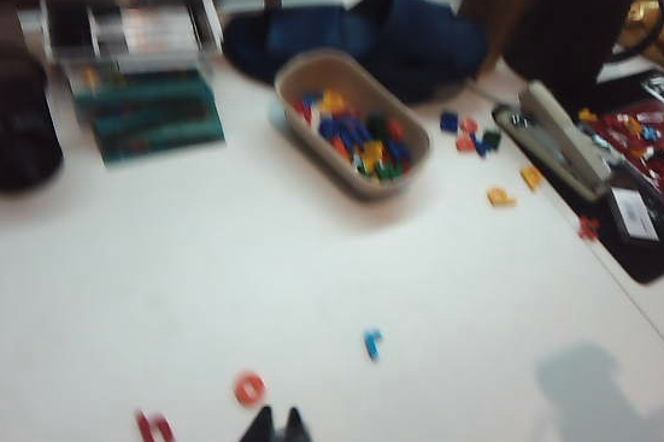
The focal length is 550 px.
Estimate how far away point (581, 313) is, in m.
0.572
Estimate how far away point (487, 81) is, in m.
0.783
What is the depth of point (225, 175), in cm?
59.0
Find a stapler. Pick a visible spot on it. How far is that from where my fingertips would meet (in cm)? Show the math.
Where the fingertips would meet: pixel (278, 427), depth ≈ 9.5 cm
Stapler: pixel (540, 125), depth ≈ 71.3 cm
Forward = object depth - fingertip depth = 71.3 - 9.5 = 61.8 cm
Right of the fingertips ≈ 28.0 cm
Down from the fingertips ≈ -14.6 cm
Total distance = √(forward² + right² + down²) = √(61.8² + 28.0² + (-14.6)²) = 69.4 cm
